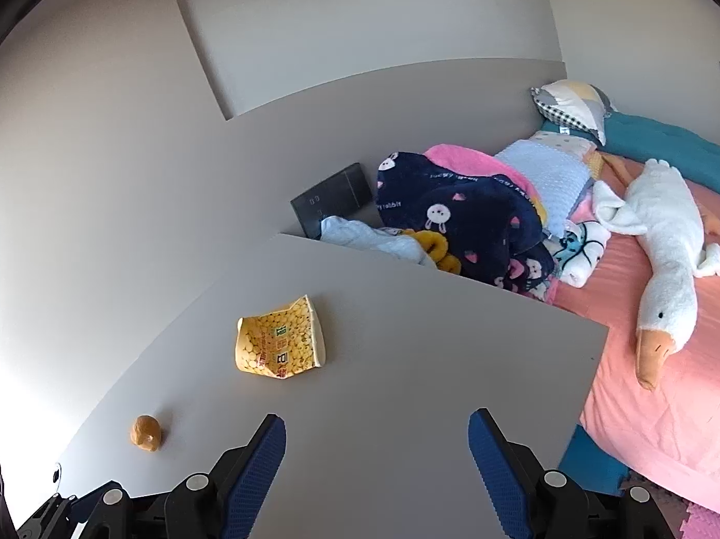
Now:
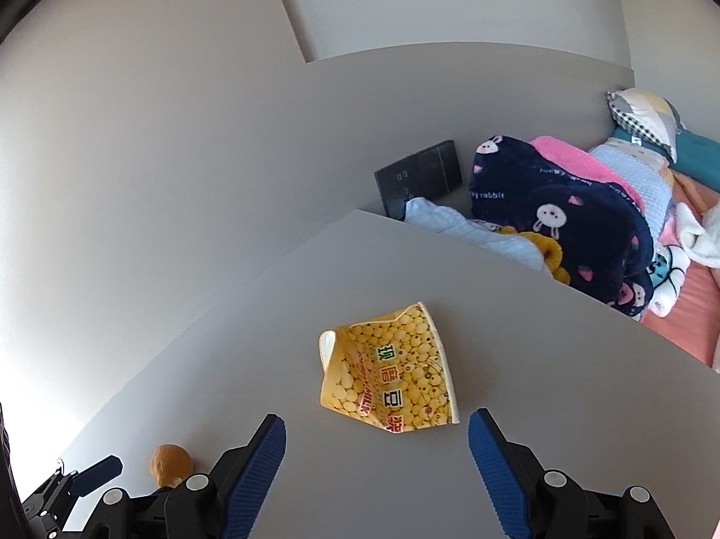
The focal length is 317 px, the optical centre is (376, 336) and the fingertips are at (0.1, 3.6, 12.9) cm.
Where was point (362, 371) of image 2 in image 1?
[262, 343]
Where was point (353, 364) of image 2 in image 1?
[254, 337]
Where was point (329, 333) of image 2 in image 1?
[240, 319]
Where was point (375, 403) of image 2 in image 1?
[269, 360]
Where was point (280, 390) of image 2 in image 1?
[215, 361]
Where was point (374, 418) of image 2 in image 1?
[268, 370]
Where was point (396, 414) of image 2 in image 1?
[284, 367]
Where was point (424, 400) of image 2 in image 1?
[300, 355]
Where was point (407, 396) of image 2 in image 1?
[290, 355]
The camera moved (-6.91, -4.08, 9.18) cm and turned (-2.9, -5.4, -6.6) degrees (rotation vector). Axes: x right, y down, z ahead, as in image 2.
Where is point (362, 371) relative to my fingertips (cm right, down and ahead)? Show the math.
Same point in image 1: (262, 343)
Lens distortion: too large to triangulate
Depth by eye ~ 19.5 cm
Right of the camera = (x - centre x) * depth / focal length = (362 - 376) * 19.5 / 317 = -0.9 cm
Down from the camera = (y - centre y) * depth / focal length = (371 - 336) * 19.5 / 317 = 2.2 cm
Offset = (right, down, depth) - fingertips = (-0.9, 2.2, 19.5) - (0.1, 3.6, 12.9) = (-1.0, -1.4, 6.6) cm
Between the fingers? no
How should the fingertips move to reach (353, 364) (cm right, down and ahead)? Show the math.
Same point in image 1: (254, 337)
Lens distortion: too large to triangulate
Depth by eye ~ 18.7 cm
Right of the camera = (x - centre x) * depth / focal length = (353 - 376) * 18.7 / 317 = -1.4 cm
Down from the camera = (y - centre y) * depth / focal length = (364 - 336) * 18.7 / 317 = 1.7 cm
Offset = (right, down, depth) - fingertips = (-1.4, 1.7, 18.7) - (0.1, 3.6, 12.9) = (-1.5, -1.9, 5.8) cm
Between the fingers? no
